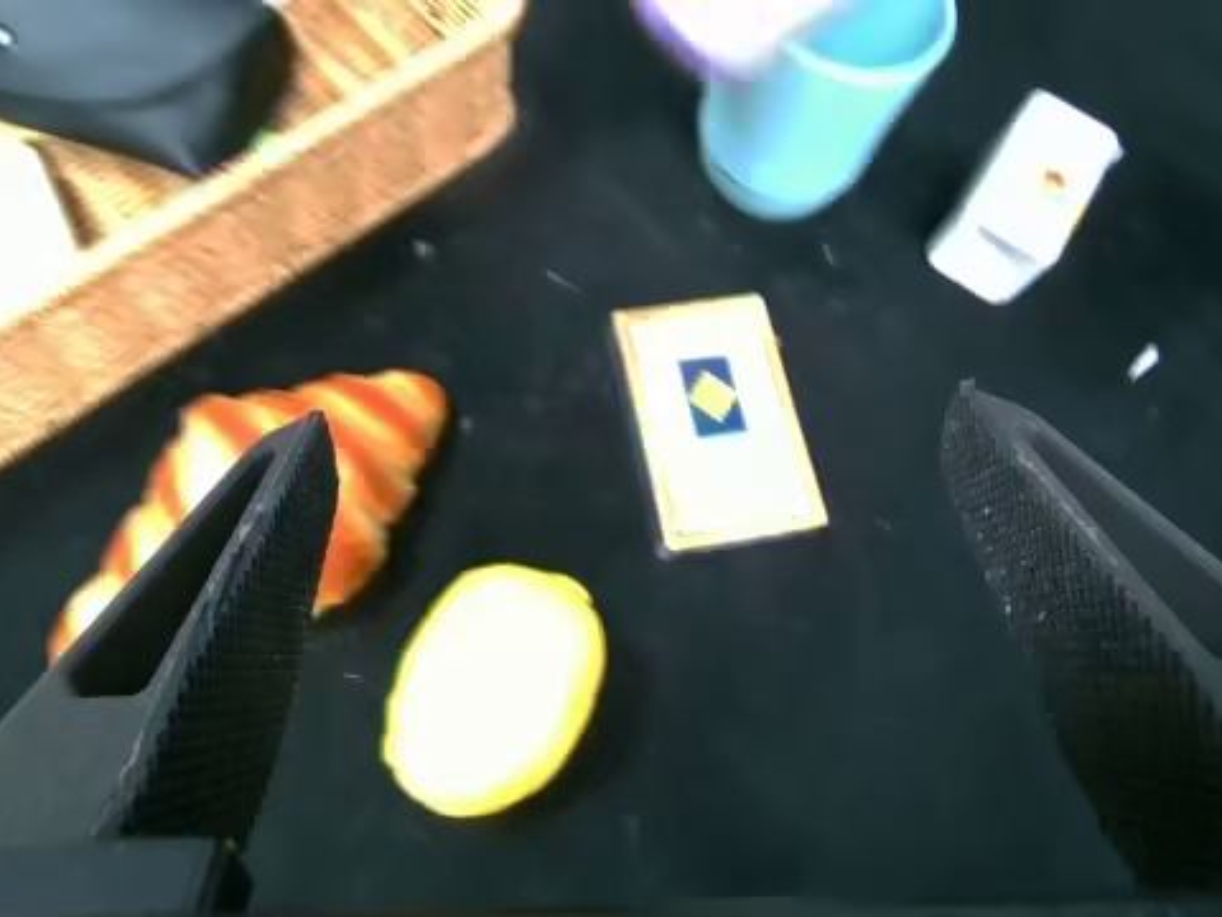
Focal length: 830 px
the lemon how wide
Close to 5.9 centimetres.

